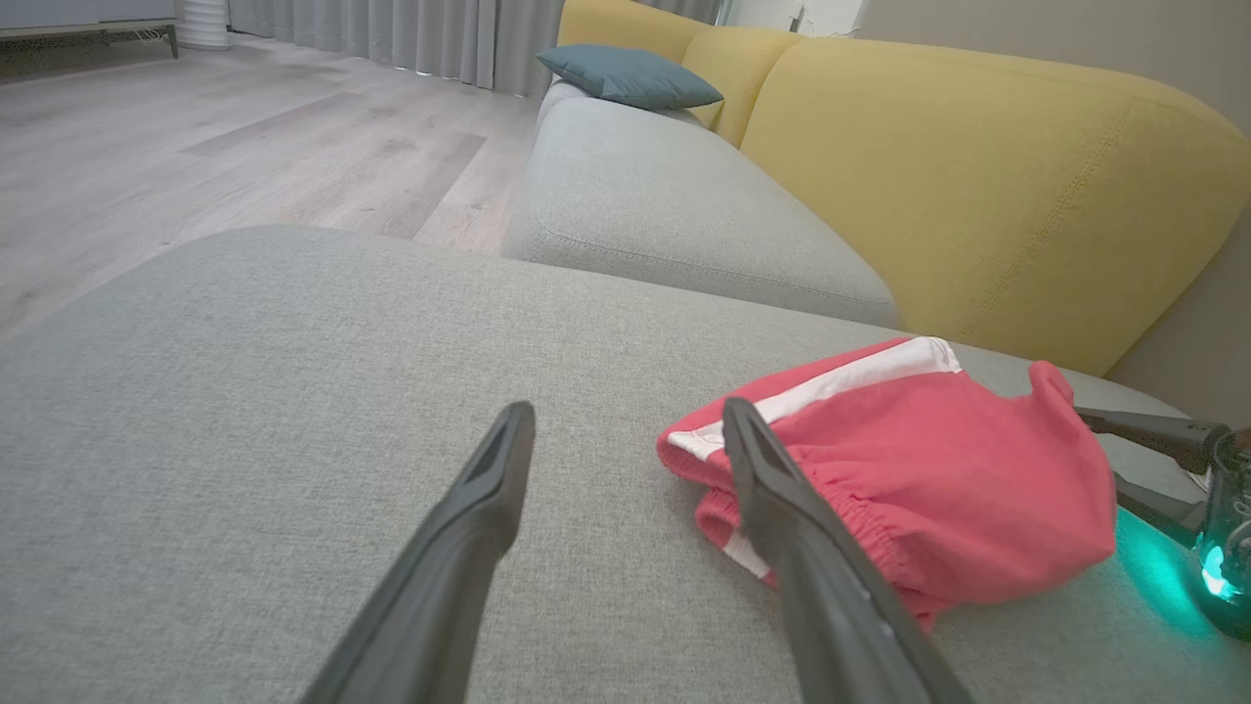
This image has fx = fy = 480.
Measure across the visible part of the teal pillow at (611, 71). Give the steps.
True size: about 65.5 cm
Endpoints: (540, 53), (721, 99)
Size in pixels = sqrt((721 - 540)^2 + (99 - 53)^2) = 187 px
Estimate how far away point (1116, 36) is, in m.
0.76
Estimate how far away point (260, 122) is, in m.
1.62
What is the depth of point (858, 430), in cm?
26.3
